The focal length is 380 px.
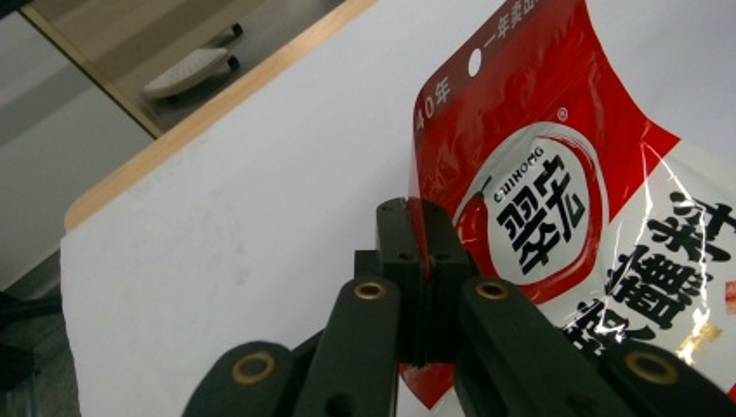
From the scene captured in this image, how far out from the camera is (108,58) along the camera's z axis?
43.80 inches

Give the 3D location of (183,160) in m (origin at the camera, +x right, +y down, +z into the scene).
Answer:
(-0.170, -0.044, 0.345)

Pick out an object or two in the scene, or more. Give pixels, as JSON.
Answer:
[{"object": "red pouch", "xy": [556, 190]}]

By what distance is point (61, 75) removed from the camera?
104.7 centimetres

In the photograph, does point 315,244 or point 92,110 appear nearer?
point 315,244

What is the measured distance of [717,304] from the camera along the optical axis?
14.9 centimetres

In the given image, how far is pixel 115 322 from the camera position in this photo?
25.8 centimetres

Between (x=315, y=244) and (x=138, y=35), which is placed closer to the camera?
(x=315, y=244)

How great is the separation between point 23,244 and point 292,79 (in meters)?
1.340

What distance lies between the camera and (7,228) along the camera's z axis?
1.145 metres

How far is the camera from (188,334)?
0.762 ft

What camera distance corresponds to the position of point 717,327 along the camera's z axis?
145mm

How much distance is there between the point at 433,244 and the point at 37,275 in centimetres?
164.2

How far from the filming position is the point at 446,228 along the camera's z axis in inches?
3.69

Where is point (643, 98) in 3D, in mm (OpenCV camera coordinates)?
(165, -66, 225)

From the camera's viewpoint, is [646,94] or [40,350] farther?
[40,350]

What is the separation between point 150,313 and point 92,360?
45 millimetres

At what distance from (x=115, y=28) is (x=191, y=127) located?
3.183ft
